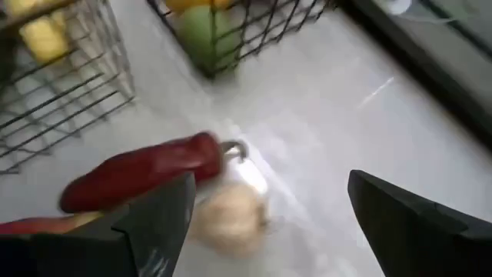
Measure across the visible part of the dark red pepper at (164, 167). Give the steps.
Actual size ≈ 14.2 cm
Endpoints: (61, 195), (245, 146)
Size in pixels = √((245 − 61)² + (195 − 146)²) = 190 px
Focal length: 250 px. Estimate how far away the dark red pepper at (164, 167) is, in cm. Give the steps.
Depth = focal length × actual size ÷ size in pixels = 250 × 14.2 ÷ 190 = 18.7 cm
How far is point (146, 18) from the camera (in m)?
0.263
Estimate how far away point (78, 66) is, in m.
0.240
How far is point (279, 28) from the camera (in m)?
0.261
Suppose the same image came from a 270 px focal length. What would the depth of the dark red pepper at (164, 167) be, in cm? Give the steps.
Depth = focal length × actual size ÷ size in pixels = 270 × 14.2 ÷ 190 = 20.2 cm
